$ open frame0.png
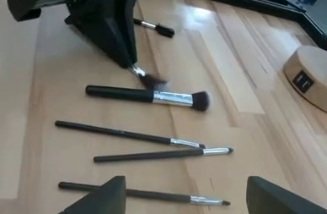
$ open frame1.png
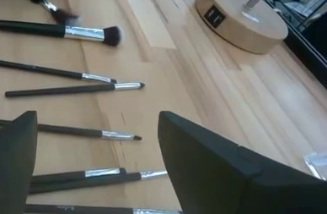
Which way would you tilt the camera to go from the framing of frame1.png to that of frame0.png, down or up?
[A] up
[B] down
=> A
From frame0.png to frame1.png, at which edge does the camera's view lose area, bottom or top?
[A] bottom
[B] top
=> B
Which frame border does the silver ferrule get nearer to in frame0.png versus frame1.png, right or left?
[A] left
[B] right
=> B
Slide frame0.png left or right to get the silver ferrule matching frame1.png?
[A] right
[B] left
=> B
